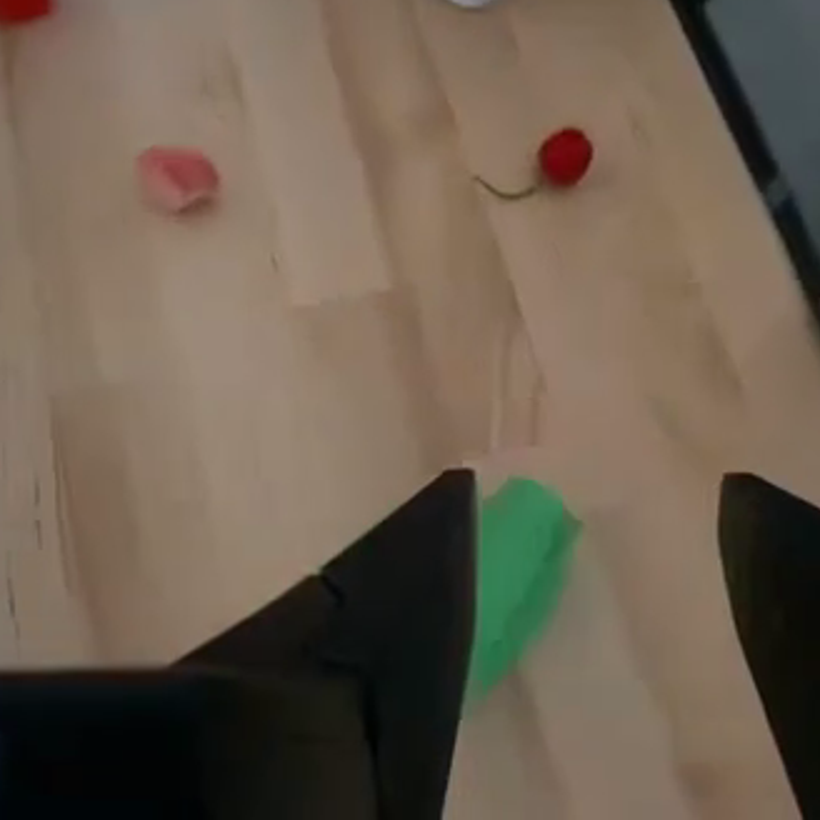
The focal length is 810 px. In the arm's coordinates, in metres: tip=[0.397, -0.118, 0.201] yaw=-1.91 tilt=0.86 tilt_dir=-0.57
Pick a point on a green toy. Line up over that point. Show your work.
Green toy: at (526, 521)
Where the gripper would land: (410, 691)
Offset right in the image ≈ 0.032 m
Offset up in the image ≈ 0.053 m
Image right, in the arm's axes = (cos(yaw), sin(yaw)) = (cos(-1.91), sin(-1.91)) = (-0.333, -0.943)
Image up, in the arm's axes = (-sin(yaw), cos(yaw)) = (0.943, -0.333)
Move = offset right · image right + offset up · image up = 0.032 · (-0.333, -0.943) + 0.053 · (0.943, -0.333) = (0.039, -0.048) m
Goal = tip + move = (0.397, -0.118) + (0.039, -0.048) = (0.436, -0.166) m
Distance to move = √(0.039² + (-0.048)²) = 0.062 m
Lined up before moving (within 0.02 m)? 0.062 ≥ 0.02, so no
